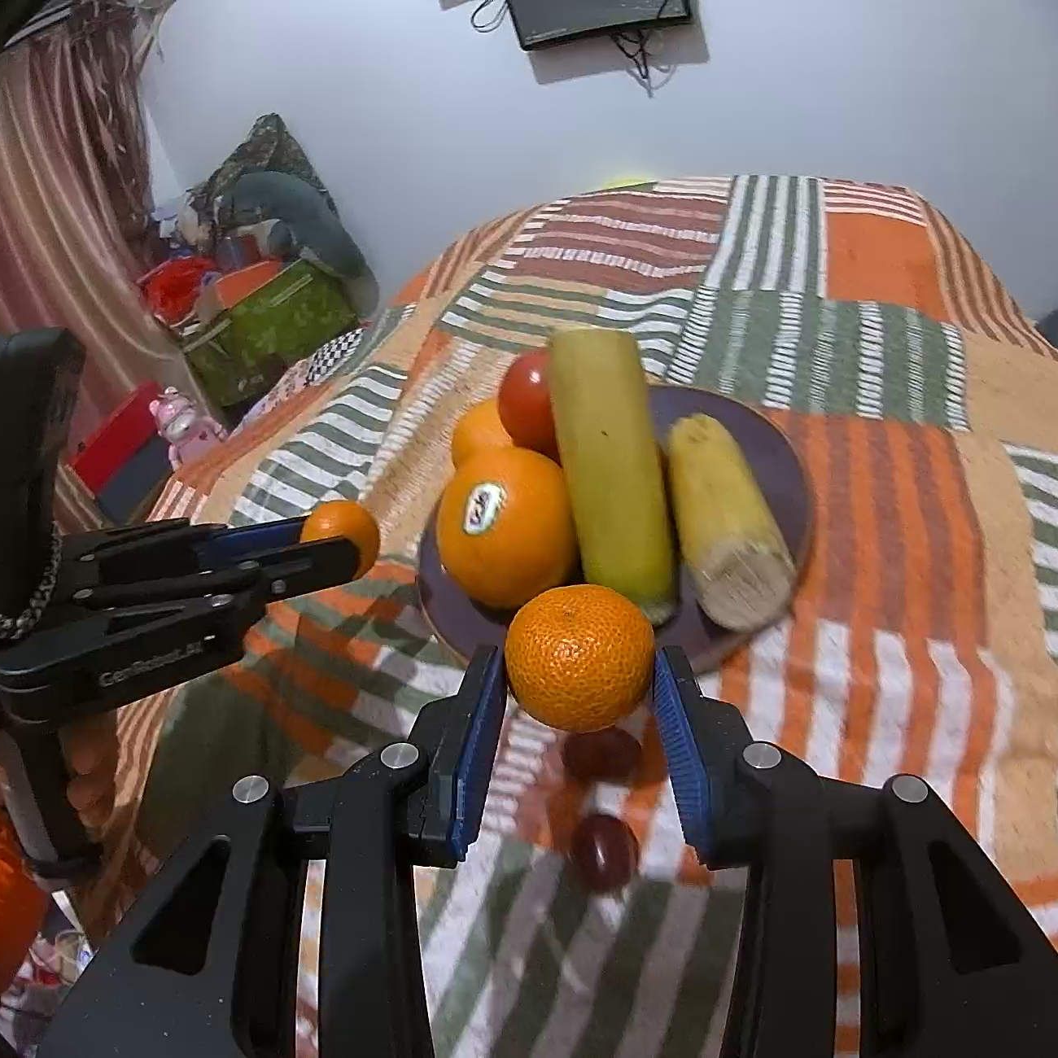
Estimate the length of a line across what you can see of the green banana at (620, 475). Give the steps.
Real span ≈ 3.6 cm
Edge pixels: (567, 485), (661, 468)
Apparent span = √((661 - 567)² + (485 - 468)²) = 96 px
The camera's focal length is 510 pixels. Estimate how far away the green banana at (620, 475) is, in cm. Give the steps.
Depth = focal length × real span / apparent span = 510 × 3.6 / 96 = 19.1 cm
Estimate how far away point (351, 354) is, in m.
0.491
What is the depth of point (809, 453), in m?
0.242
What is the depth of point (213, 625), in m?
0.106
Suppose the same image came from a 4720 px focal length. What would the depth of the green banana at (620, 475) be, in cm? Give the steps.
Depth = focal length × real span / apparent span = 4720 × 3.6 / 96 = 177.0 cm
